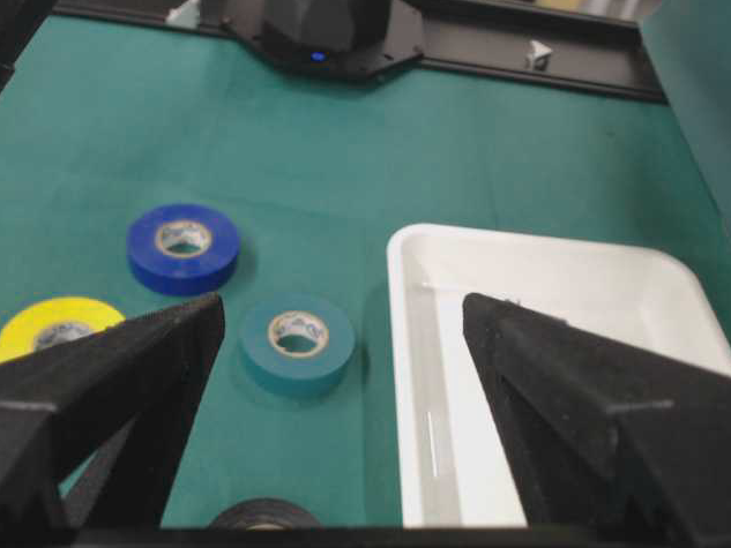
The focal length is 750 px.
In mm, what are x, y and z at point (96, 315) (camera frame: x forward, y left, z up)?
(441, 159, -25)

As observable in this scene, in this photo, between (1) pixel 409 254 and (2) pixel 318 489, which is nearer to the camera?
(2) pixel 318 489

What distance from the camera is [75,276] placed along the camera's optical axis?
48.0cm

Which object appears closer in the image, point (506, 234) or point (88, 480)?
point (88, 480)

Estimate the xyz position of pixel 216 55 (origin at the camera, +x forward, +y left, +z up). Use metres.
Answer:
(0.689, 0.136, 0.200)

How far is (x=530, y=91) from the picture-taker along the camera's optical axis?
2.448 feet

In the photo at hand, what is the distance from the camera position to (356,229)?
558mm

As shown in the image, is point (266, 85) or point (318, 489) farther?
point (266, 85)

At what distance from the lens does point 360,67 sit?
67.5 centimetres

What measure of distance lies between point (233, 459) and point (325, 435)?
0.054 meters

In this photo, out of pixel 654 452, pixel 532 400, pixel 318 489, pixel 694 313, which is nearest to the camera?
pixel 654 452

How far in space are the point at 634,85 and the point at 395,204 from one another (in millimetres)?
354

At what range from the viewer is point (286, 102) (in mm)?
656

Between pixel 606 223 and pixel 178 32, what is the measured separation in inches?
16.75

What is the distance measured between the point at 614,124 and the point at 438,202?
9.65 inches

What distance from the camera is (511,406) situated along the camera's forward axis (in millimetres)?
132

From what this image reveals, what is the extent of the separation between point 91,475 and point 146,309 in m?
0.363

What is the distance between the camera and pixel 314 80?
2.263ft

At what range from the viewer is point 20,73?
61.9 centimetres

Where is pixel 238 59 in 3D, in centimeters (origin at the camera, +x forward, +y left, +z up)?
(69.1, 11.7, 19.7)

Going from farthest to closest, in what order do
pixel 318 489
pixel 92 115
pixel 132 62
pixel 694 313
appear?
pixel 132 62, pixel 92 115, pixel 694 313, pixel 318 489

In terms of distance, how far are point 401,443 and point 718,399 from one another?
308 mm

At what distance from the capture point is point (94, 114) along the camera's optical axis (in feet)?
1.963
